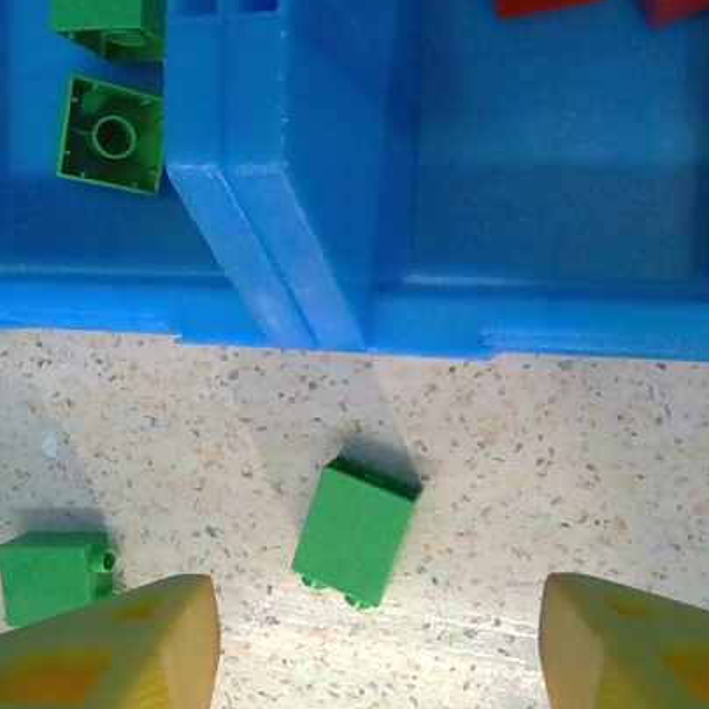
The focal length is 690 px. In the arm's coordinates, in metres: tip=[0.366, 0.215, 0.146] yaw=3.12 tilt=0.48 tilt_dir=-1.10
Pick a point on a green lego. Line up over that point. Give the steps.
Green lego: pixel (357, 532)
Going straight down, the gripper lands at: (475, 442)
Gap right in the image ≈ -0.036 m
Gap up in the image ≈ -0.027 m
Image right, in the arm's axes = (cos(yaw), sin(yaw)) = (cos(3.12), sin(3.12)) = (-1.000, 0.022)
Image up, in the arm's axes = (-sin(yaw), cos(yaw)) = (-0.022, -1.000)
Move = gap right · image right + gap up · image up = -0.036 · (-1.000, 0.022) + (-0.027) · (-0.022, -1.000) = (0.037, 0.026) m
Target = tip + move = (0.366, 0.215) + (0.037, 0.026) = (0.403, 0.241) m
Distance to move = √(0.037² + 0.026²) = 0.045 m
Lined up already (within 0.02 m)? 0.045 ≥ 0.02, so no
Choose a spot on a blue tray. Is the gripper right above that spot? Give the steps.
Blue tray: pixel (332, 302)
Going straight down, the gripper lands at: (475, 442)
Gap right in the image ≈ -0.023 m
Gap up in the image ≈ 0.044 m
Image right, in the arm's axes = (cos(yaw), sin(yaw)) = (cos(3.12), sin(3.12)) = (-1.000, 0.022)
Image up, in the arm's axes = (-sin(yaw), cos(yaw)) = (-0.022, -1.000)
Move = gap right · image right + gap up · image up = -0.023 · (-1.000, 0.022) + 0.044 · (-0.022, -1.000) = (0.022, -0.045) m
Target = tip + move = (0.366, 0.215) + (0.022, -0.045) = (0.388, 0.170) m
Distance to move = √(0.022² + (-0.045)²) = 0.050 m
Lined up (within 0.02 m)? 0.050 ≥ 0.02, so no
